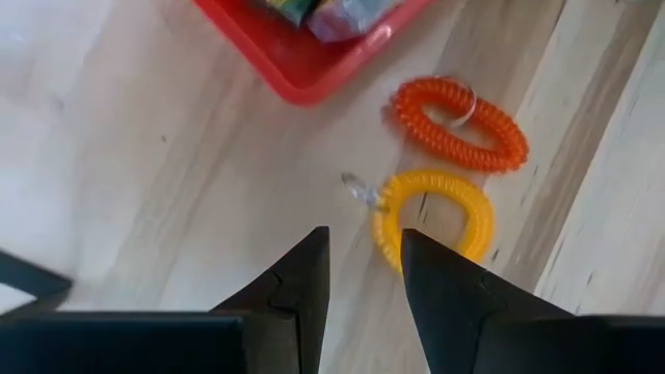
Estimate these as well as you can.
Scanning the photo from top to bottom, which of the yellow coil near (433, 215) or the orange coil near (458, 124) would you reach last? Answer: the yellow coil
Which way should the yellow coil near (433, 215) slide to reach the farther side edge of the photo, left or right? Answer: left
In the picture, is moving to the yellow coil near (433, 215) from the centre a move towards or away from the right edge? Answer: towards
